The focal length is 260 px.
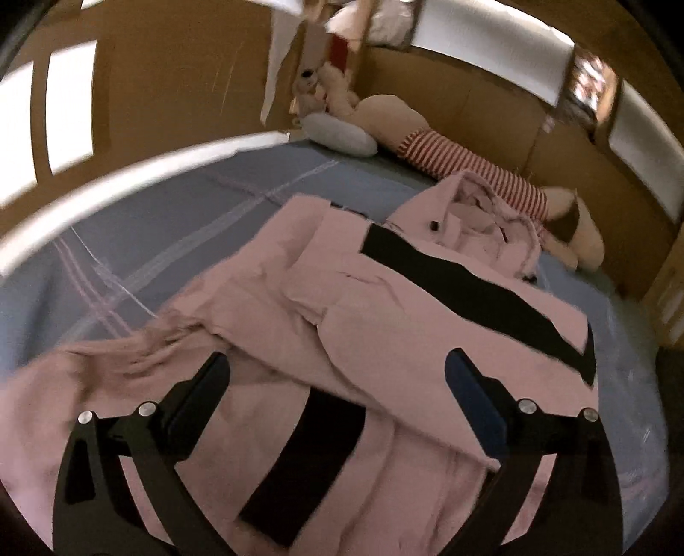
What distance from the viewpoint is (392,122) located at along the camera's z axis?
0.726 m

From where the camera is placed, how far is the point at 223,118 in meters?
0.554

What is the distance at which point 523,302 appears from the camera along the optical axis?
0.194 metres

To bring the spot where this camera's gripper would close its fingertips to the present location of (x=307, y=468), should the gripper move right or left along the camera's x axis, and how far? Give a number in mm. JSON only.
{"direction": "left", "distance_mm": 20}

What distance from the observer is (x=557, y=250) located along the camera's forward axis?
1.908 ft

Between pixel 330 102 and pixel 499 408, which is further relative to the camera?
pixel 330 102

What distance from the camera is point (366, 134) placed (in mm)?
732

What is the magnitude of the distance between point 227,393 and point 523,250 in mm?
414

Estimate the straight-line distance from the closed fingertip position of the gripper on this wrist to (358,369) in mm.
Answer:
41

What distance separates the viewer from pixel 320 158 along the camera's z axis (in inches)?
26.06

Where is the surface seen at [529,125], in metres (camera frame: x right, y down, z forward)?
(0.761, -0.607, 0.718)

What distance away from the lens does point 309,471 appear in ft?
0.410

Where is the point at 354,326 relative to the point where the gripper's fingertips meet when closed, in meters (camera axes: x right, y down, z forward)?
(0.009, -0.004, 0.043)

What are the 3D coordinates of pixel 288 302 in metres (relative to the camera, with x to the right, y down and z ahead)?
(-0.036, 0.018, 0.187)

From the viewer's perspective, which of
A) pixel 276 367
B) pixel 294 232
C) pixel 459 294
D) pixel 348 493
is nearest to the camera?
pixel 348 493

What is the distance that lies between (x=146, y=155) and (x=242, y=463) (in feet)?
2.018

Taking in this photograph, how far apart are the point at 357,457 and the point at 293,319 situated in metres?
0.105

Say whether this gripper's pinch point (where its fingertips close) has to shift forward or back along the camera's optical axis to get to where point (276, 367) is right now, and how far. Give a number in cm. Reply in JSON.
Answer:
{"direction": "forward", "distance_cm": 3.4}

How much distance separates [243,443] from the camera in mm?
123

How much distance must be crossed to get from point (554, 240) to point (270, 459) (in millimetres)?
861

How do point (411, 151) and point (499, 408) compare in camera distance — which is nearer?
point (499, 408)

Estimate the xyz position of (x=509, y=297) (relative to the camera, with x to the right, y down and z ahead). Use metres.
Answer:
(0.148, 0.018, 0.195)

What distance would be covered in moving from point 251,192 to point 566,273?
2.581ft

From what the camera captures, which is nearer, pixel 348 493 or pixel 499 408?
pixel 499 408

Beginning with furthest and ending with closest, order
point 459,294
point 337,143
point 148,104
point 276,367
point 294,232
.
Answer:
point 337,143 > point 148,104 > point 294,232 > point 459,294 > point 276,367

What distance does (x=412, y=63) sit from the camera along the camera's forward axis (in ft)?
2.630

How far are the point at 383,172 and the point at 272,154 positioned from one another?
30.2 cm
